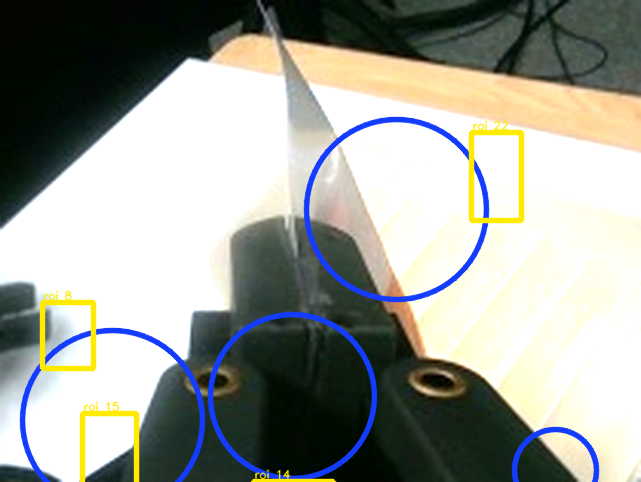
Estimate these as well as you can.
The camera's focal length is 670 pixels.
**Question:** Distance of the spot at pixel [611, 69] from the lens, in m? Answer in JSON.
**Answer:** {"answer_m": 1.560}

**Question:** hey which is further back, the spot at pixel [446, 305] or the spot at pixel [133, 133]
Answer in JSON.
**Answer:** {"answer": "spot at pixel [133, 133]"}

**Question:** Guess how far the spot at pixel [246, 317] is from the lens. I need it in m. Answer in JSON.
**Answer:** {"answer_m": 0.083}

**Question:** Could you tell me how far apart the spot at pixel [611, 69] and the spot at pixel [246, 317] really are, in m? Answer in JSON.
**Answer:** {"answer_m": 1.653}

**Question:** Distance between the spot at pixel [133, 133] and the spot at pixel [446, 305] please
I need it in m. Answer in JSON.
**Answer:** {"answer_m": 0.397}

